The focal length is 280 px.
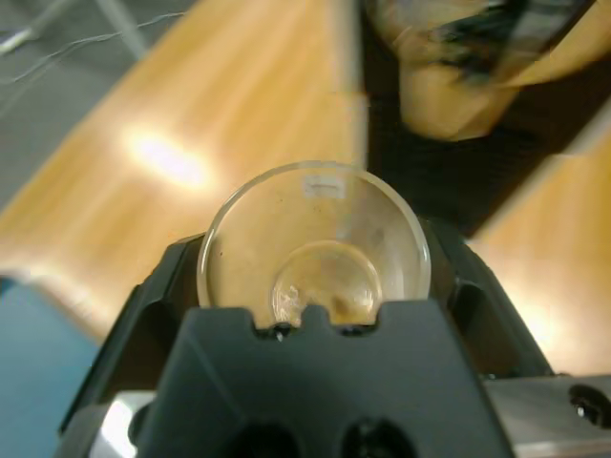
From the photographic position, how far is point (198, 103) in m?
0.297

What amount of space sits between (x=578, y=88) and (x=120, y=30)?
7.832 feet

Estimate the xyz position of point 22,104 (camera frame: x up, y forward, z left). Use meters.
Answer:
(0.816, 1.549, 1.650)

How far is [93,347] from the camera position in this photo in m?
0.210

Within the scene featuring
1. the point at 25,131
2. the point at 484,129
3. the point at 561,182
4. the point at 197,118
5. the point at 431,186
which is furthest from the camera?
the point at 25,131

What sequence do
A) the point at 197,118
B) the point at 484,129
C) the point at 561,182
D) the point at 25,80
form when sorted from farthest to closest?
1. the point at 25,80
2. the point at 197,118
3. the point at 561,182
4. the point at 484,129

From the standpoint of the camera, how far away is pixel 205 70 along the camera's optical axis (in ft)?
1.033

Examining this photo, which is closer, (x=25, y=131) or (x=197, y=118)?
(x=197, y=118)

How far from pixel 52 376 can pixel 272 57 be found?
1.158 feet

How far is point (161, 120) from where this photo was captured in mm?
294

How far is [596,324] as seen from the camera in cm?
18.1

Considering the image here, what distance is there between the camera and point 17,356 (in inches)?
8.32

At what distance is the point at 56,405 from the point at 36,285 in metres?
0.104

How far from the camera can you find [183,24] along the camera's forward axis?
35.0 centimetres

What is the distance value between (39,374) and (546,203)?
1.321ft

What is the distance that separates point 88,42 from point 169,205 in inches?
89.70

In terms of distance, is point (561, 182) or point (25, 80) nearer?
point (561, 182)

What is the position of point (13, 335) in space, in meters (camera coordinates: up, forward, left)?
(-0.070, 0.219, 0.238)

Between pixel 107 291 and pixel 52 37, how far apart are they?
8.553 ft

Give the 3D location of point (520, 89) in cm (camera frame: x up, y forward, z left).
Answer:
(4.9, 8.7, -6.5)

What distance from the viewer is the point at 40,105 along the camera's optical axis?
4.997ft

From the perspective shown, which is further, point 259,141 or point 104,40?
point 104,40

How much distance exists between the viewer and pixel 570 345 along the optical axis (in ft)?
0.585
